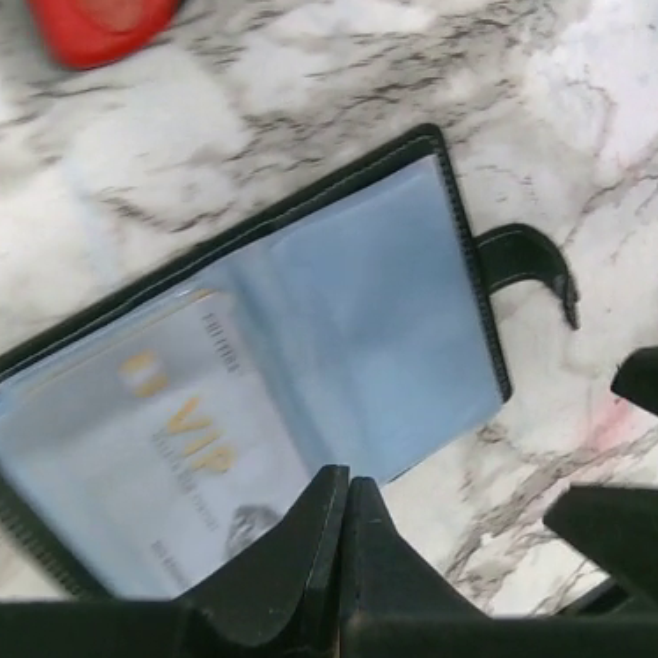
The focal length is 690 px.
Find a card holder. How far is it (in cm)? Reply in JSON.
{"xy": [134, 442], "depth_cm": 18.2}
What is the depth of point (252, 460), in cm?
20.3
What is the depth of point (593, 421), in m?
0.293
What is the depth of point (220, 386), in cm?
18.9
